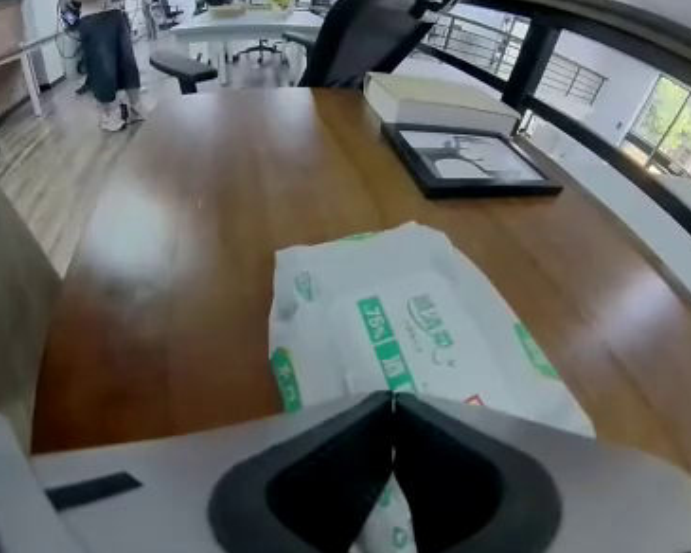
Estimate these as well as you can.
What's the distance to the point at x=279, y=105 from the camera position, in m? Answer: 0.377 metres
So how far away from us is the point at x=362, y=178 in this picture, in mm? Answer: 268 millimetres
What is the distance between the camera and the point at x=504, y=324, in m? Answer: 0.132 metres
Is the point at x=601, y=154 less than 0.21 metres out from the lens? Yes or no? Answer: no
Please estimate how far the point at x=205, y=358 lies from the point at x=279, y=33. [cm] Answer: 142.5 centimetres
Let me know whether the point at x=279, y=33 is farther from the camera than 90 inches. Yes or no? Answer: no
